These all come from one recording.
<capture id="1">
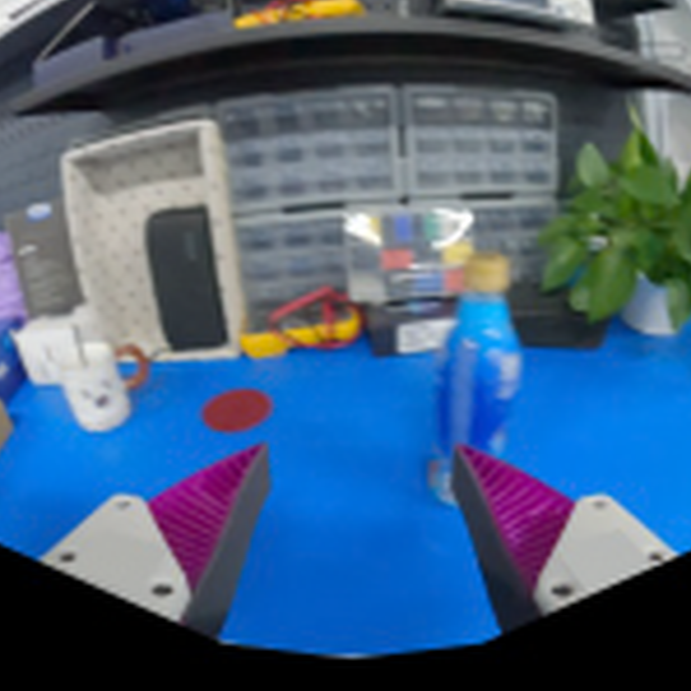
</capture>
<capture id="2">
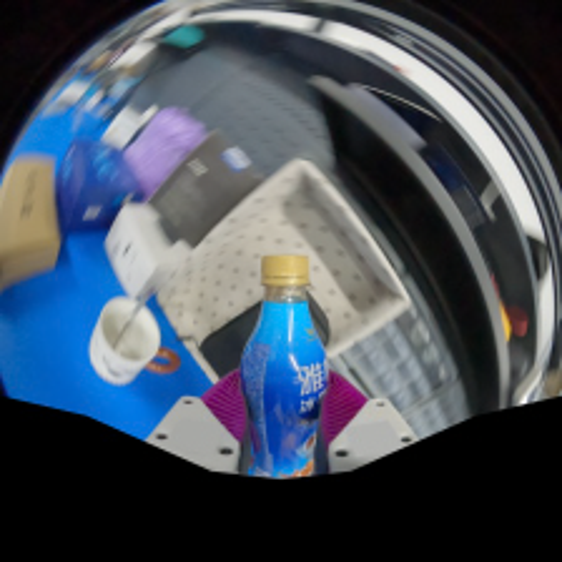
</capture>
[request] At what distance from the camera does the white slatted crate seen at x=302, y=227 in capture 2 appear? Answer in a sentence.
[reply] The camera is separated from the white slatted crate seen at x=302, y=227 in capture 2 by 46.1cm.
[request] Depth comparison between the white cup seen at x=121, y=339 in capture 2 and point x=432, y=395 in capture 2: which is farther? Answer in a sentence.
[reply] Looking at the white cup seen at x=121, y=339 in capture 2 and point x=432, y=395 in capture 2, the one further back is point x=432, y=395 in capture 2.
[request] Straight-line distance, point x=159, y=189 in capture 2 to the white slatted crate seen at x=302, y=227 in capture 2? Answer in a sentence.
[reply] Measured in 3D, the distance from point x=159, y=189 in capture 2 to the white slatted crate seen at x=302, y=227 in capture 2 is 36.1cm.
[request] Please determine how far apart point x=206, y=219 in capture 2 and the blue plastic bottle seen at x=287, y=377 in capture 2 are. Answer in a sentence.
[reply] The Euclidean distance from point x=206, y=219 in capture 2 to the blue plastic bottle seen at x=287, y=377 in capture 2 measures 46.0cm.
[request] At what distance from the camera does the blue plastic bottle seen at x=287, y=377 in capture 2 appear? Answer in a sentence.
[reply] In camera coordinates, the blue plastic bottle seen at x=287, y=377 in capture 2 has a depth of 9.9cm.
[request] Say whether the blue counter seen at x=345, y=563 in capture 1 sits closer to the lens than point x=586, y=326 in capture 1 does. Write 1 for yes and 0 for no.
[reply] 1
